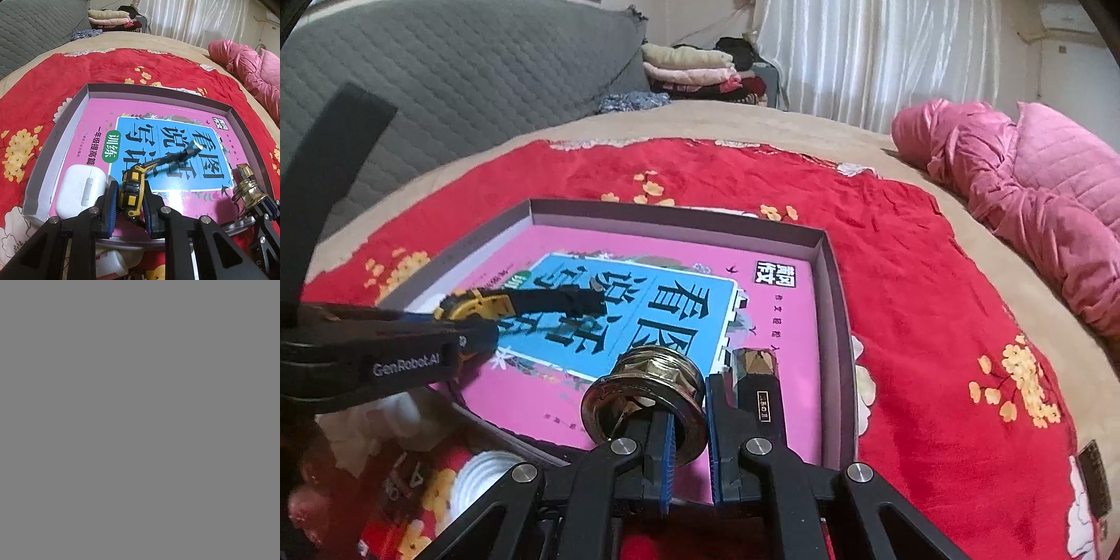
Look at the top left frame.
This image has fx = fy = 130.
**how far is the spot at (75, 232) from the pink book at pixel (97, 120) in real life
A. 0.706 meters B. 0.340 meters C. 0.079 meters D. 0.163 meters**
D. 0.163 meters

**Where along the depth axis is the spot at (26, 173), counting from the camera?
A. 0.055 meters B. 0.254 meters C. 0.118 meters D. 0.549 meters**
C. 0.118 meters

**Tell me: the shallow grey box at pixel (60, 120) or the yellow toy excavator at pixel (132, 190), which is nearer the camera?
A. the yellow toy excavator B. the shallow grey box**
A. the yellow toy excavator

